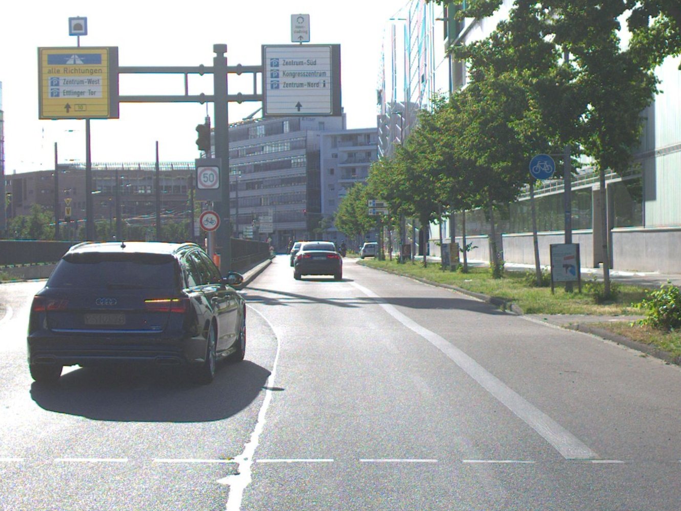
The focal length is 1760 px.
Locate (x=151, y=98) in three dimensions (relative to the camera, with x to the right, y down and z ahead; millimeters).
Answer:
(-6110, -5020, 56835)

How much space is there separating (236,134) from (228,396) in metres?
33.4

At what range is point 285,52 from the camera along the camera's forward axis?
56.5 meters

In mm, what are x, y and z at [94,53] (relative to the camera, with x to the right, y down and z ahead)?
(-7872, -6423, 56323)

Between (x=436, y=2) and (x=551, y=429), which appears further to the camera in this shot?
(x=436, y=2)

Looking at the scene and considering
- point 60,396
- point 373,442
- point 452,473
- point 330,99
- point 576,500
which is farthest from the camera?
point 330,99

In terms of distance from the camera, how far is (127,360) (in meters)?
16.5

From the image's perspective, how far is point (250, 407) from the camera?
16.2m

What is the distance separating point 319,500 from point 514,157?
113 ft

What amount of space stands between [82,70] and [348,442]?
44.3 metres

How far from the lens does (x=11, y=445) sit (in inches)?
519

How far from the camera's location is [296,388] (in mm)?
18139

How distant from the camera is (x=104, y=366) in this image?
54.1 feet

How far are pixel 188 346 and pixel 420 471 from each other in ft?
16.5

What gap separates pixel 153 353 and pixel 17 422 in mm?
2017

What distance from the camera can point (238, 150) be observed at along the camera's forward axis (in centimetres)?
5034

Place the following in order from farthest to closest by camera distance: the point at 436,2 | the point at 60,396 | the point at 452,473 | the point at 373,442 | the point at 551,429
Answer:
the point at 436,2
the point at 60,396
the point at 551,429
the point at 373,442
the point at 452,473

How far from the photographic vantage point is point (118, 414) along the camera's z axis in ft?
50.3

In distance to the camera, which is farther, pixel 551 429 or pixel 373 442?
pixel 551 429

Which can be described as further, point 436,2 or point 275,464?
point 436,2

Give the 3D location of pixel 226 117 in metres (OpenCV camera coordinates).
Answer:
(-3.30, -3.99, 51.02)

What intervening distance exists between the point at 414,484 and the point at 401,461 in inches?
43.2

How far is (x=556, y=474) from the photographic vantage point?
1194 cm
